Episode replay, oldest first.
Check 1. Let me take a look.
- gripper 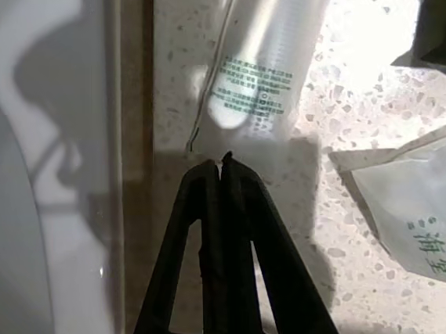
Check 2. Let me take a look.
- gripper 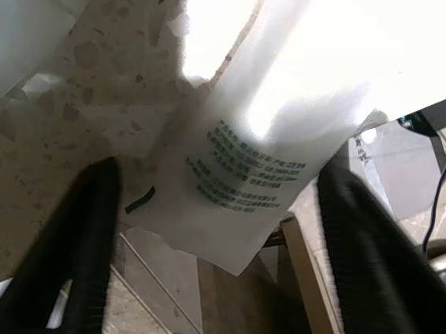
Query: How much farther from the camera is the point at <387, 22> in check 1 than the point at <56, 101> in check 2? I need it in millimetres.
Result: 72
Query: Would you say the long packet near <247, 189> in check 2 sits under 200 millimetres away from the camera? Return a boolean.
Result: True
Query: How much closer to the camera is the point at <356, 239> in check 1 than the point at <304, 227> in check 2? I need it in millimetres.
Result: 1116
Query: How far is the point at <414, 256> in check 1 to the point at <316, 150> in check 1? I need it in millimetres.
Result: 52
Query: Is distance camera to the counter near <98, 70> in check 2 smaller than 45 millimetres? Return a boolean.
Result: False
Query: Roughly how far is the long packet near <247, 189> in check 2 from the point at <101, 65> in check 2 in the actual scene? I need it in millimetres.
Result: 42
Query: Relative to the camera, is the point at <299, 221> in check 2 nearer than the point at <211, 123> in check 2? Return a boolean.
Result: False
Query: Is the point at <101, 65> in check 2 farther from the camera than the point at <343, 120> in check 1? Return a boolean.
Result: False
